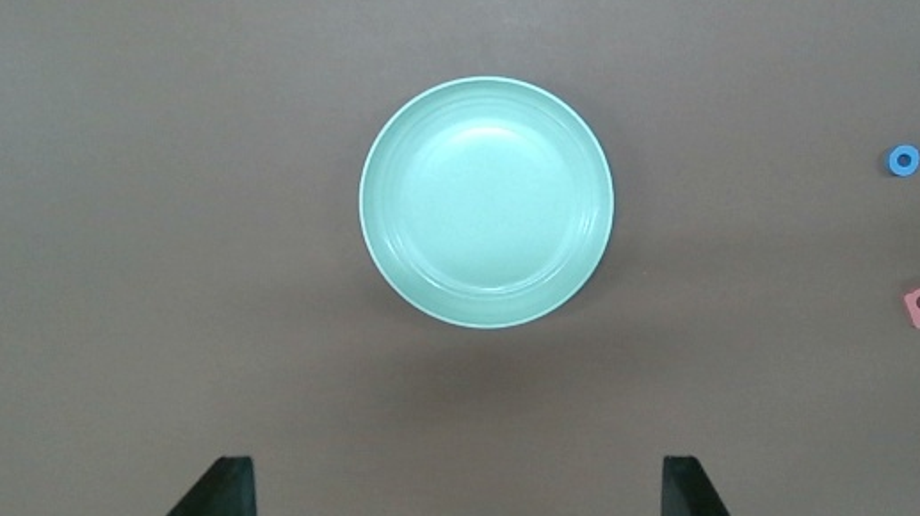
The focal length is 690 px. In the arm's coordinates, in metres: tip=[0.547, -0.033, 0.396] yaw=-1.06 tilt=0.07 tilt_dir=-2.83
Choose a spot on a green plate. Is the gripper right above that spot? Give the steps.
Green plate: at (486, 200)
Going straight down, the gripper lands at: (498, 209)
Offset right in the image ≈ -0.009 m
Offset up in the image ≈ 0.008 m
Image right, in the arm's axes = (cos(yaw), sin(yaw)) = (cos(-1.06), sin(-1.06)) = (0.489, -0.872)
Image up, in the arm's axes = (-sin(yaw), cos(yaw)) = (0.872, 0.489)
Move = offset right × image right + offset up × image up = -0.009 × (0.489, -0.872) + 0.008 × (0.872, 0.489) = (0.003, 0.012) m
New position = tip + move = (0.547, -0.033) + (0.003, 0.012) = (0.550, -0.021) m
Length of the move = √(0.003² + 0.012²) = 0.012 m
Lined up (within 0.02 m)? 0.012 < 0.02, so yes
